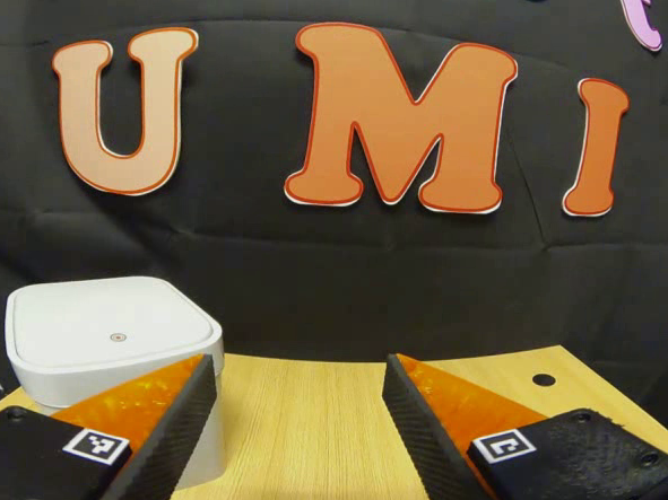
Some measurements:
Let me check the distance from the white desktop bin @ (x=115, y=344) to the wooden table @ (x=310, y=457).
35.3 centimeters
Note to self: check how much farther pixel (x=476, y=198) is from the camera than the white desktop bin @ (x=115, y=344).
28.1 centimeters
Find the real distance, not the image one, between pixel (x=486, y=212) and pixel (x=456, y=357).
35.2 centimeters
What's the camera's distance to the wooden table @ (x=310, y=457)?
45.4 centimeters
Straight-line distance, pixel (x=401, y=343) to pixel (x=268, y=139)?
48.7 centimeters
